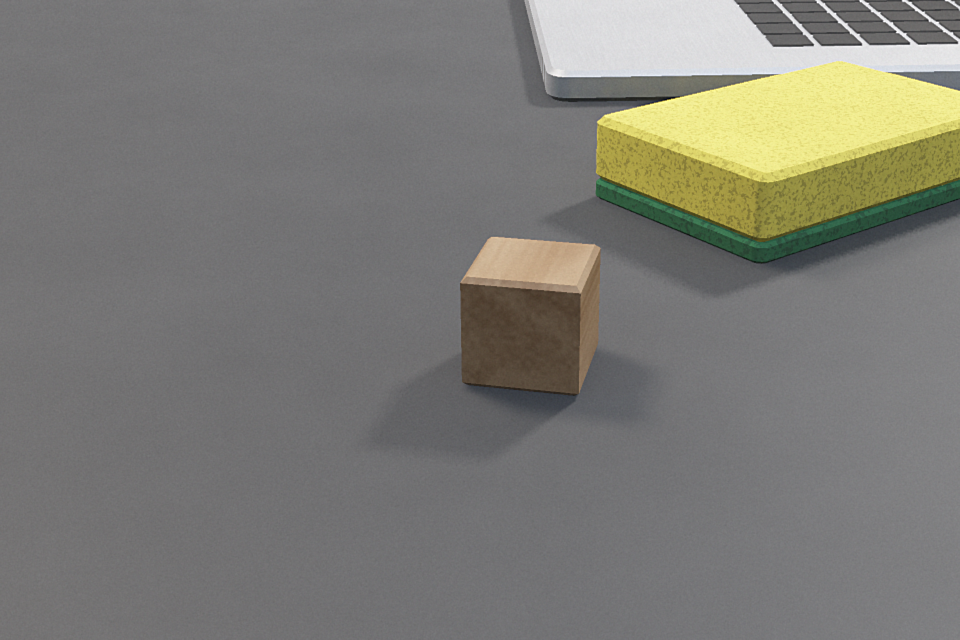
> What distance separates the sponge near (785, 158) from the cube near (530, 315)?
distance from the sponge near (785, 158) to the cube near (530, 315) is roughly 4.5 in
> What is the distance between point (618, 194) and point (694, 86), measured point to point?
The distance separating point (618, 194) and point (694, 86) is roughly 4.8 in.
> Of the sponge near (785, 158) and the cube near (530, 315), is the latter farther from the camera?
No
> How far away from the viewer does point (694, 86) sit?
From the lens, point (694, 86) is about 21.2 in away.
